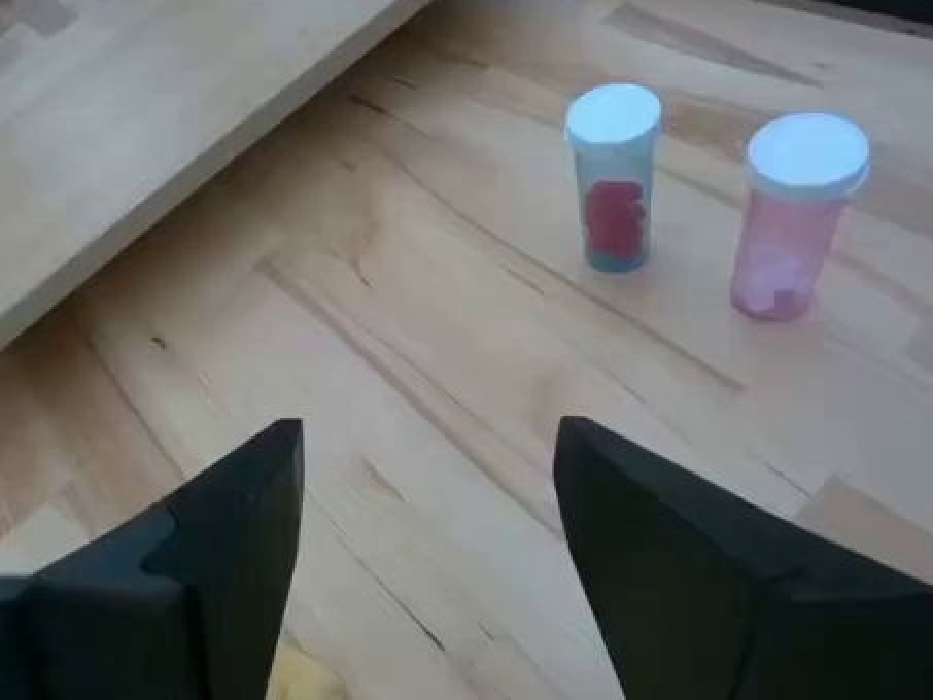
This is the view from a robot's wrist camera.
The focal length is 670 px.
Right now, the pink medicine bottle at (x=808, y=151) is 13 centimeters from the gripper tips.
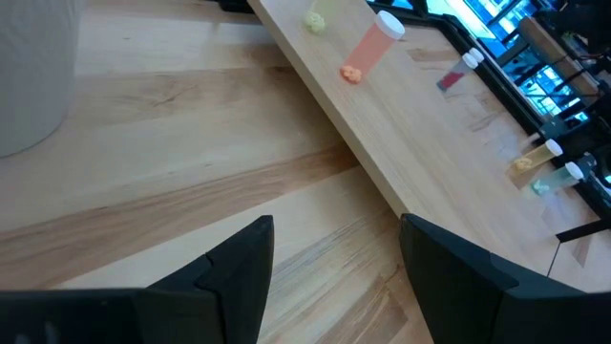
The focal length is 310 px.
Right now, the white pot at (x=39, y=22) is 15 centimeters from the gripper tips.
